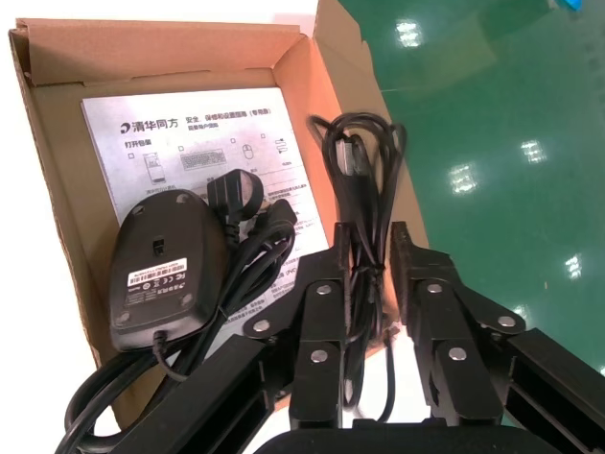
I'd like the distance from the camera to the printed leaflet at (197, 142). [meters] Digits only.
0.279
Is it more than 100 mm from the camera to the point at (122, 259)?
yes
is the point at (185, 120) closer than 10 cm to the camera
no
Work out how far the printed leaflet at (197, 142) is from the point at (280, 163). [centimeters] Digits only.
6.1
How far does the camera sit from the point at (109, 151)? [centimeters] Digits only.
25.0
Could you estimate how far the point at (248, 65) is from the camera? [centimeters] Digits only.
30.4
